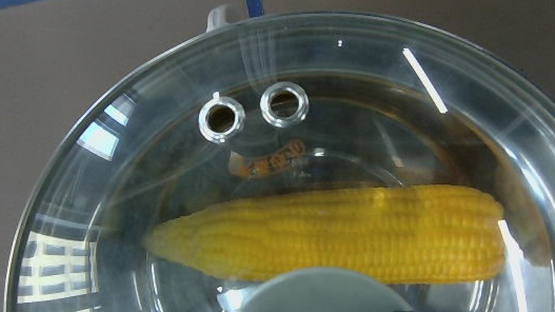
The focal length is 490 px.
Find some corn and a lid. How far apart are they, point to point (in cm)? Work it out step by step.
Corn: at (334, 233), depth: about 22.8 cm
Lid: at (103, 222), depth: about 21.1 cm
Difference in the image plane: about 10.2 cm
Depth difference = 22.8 - 21.1 = 1.7 cm
Total distance = sqrt(difference in the image plane^2 + depth difference^2) = sqrt(10.2^2 + 1.7^2) = 10.3 cm
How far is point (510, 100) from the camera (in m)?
0.191
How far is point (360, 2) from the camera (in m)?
0.309
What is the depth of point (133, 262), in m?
0.234
